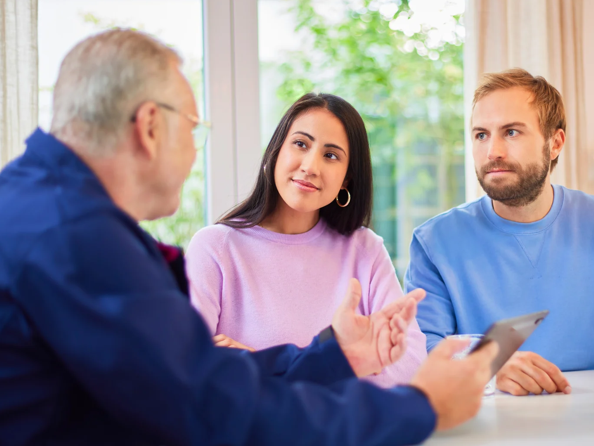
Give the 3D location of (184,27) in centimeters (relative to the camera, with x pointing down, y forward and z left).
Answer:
(-77, 290, 44)

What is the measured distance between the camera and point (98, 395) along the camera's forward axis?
886mm

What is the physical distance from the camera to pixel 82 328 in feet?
2.84

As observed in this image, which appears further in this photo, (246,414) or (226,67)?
(226,67)

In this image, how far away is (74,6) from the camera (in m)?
2.76

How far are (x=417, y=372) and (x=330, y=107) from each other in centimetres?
117

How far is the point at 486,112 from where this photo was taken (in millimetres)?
2112

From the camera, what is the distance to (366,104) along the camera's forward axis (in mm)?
3179

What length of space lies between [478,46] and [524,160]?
103 cm

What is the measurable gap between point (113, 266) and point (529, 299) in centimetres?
141

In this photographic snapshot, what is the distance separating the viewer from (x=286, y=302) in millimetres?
1975

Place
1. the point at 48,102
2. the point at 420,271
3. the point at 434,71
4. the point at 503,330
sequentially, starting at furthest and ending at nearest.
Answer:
the point at 434,71
the point at 48,102
the point at 420,271
the point at 503,330

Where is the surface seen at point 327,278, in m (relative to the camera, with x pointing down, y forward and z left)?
(0.15, 2.04, -0.09)

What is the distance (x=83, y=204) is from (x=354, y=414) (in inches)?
17.2

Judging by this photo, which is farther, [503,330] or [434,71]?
[434,71]

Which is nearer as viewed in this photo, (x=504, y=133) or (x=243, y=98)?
(x=504, y=133)

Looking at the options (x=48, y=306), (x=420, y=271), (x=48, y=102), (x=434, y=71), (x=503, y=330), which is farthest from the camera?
(x=434, y=71)

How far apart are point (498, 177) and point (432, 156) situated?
3.97 feet

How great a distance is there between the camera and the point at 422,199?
10.7 feet

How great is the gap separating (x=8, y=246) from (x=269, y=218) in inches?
48.4

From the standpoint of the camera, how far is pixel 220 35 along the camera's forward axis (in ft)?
9.39

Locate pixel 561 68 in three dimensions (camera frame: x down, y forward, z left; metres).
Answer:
(-0.65, 3.00, -1.11)

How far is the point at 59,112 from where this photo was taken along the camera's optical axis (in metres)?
1.07
